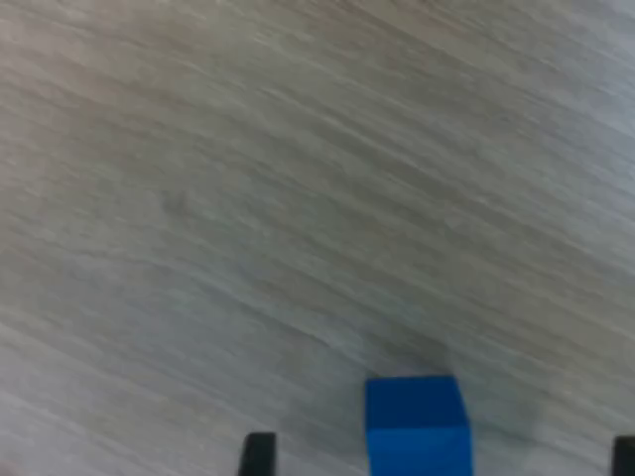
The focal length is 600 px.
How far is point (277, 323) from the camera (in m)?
0.169
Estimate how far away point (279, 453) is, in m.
0.181
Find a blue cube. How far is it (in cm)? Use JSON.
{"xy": [418, 423], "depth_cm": 14.9}
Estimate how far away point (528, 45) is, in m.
0.145
